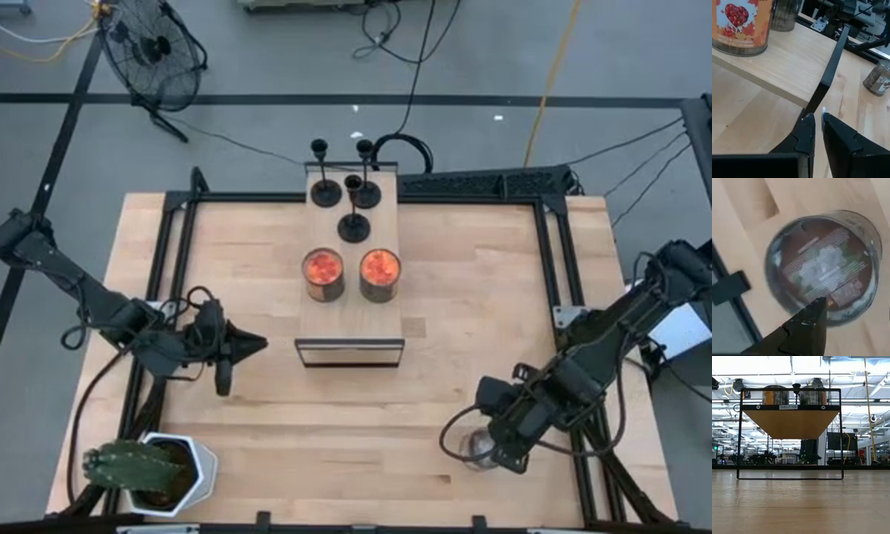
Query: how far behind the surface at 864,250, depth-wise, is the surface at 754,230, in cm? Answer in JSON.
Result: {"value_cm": 12.5}
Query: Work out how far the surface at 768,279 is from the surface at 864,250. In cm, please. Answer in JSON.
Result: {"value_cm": 7.3}
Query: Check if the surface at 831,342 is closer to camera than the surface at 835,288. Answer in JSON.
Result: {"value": false}
